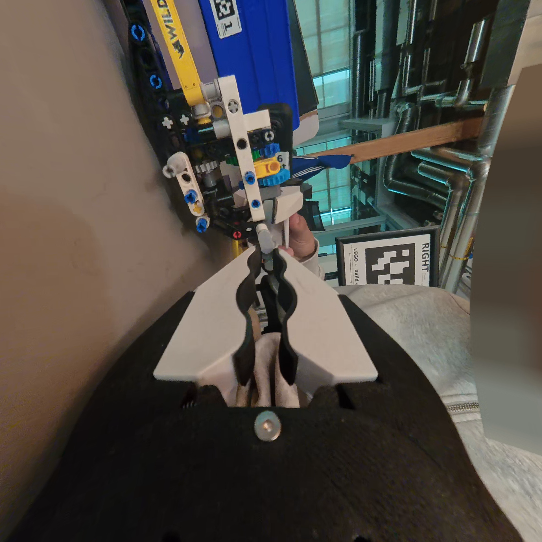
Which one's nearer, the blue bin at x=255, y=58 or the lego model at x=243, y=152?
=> The lego model.
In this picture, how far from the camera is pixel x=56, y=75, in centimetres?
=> 7.4 centimetres.
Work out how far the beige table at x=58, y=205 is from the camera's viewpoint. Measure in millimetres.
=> 68 millimetres.
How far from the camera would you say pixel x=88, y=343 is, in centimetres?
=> 7.0 centimetres.
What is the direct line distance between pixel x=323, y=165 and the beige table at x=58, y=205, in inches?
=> 109.7 inches.
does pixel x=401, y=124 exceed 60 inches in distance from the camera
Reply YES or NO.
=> YES.
